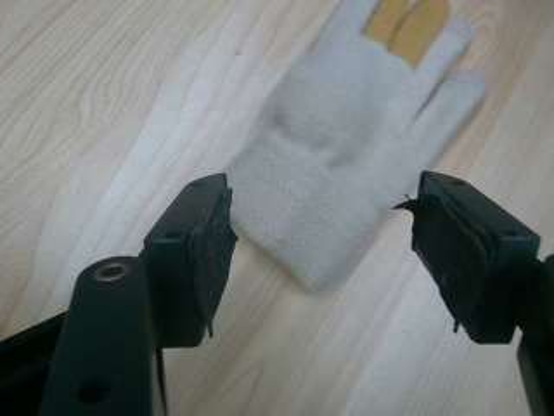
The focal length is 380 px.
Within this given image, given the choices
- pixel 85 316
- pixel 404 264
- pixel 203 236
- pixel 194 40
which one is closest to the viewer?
pixel 85 316

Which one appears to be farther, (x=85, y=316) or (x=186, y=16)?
(x=186, y=16)

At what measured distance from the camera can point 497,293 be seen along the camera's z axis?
0.075 metres

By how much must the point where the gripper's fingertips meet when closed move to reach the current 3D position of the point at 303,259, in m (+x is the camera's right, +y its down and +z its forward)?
(-0.004, 0.017, 0.061)

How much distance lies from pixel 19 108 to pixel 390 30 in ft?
0.687

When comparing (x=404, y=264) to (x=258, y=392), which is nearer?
(x=258, y=392)

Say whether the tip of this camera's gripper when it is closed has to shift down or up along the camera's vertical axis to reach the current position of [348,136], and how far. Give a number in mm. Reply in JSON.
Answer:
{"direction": "up", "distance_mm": 43}

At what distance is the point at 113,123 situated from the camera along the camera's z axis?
20.4cm

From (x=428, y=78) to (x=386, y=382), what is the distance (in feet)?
0.544

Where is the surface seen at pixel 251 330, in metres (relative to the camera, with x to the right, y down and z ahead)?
(-0.011, 0.057, 0.176)

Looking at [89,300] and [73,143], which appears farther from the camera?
[73,143]

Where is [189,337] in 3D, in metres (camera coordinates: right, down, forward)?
(-0.019, 0.028, 0.084)

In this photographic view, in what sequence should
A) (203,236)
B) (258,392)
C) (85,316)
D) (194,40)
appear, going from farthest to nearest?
(194,40), (258,392), (203,236), (85,316)

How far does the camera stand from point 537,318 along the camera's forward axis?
7.0 centimetres

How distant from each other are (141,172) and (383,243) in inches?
5.14

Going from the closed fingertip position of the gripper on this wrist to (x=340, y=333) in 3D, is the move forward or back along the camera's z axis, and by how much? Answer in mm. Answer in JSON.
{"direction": "forward", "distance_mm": 66}

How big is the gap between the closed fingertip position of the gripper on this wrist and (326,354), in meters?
0.089

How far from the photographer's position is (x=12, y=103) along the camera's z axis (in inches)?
8.08

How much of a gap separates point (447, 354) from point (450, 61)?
168mm

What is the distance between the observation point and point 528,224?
0.199 metres

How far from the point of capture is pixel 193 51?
0.726 feet

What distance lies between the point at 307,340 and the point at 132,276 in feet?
0.398

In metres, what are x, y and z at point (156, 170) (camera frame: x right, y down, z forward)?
(-0.062, -0.019, 0.198)

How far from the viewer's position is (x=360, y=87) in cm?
19.2

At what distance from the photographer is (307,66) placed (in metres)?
0.188

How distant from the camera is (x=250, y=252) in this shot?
186 mm
